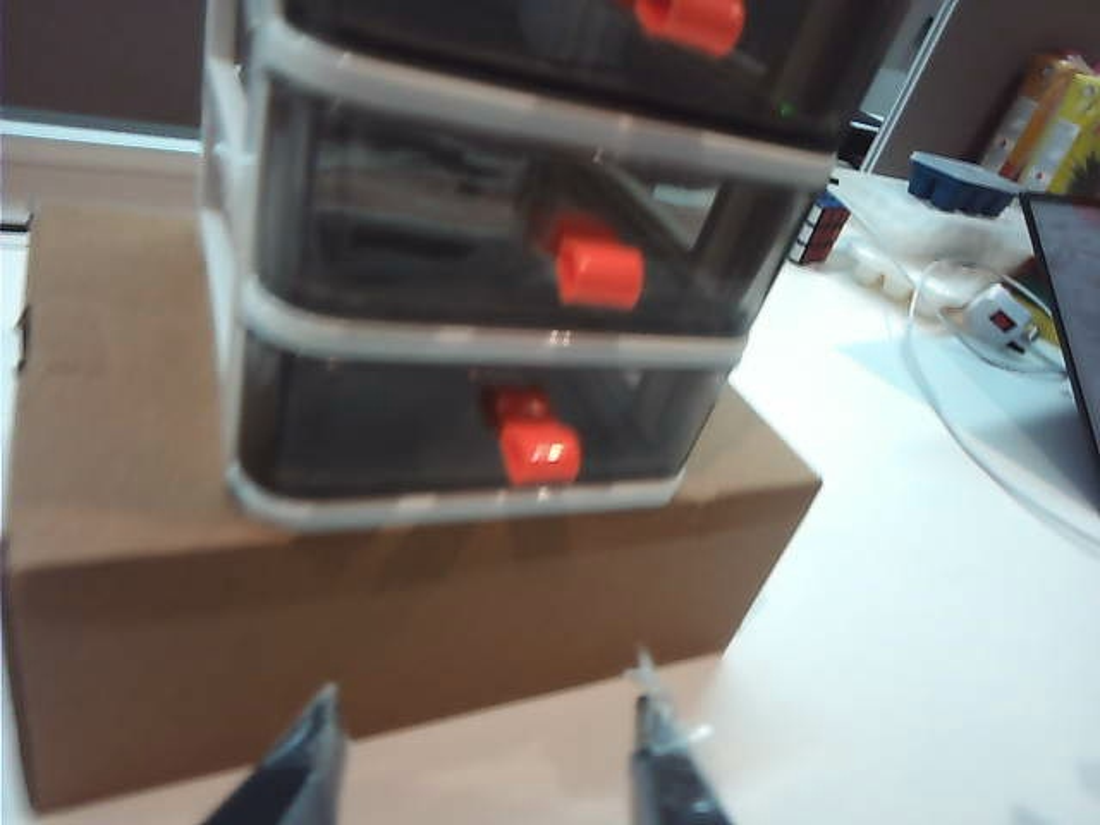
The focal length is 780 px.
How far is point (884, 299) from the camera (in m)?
0.777
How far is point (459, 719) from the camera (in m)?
0.265
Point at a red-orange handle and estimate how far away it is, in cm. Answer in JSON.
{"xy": [537, 452], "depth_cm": 19.1}
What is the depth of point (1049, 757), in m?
0.329
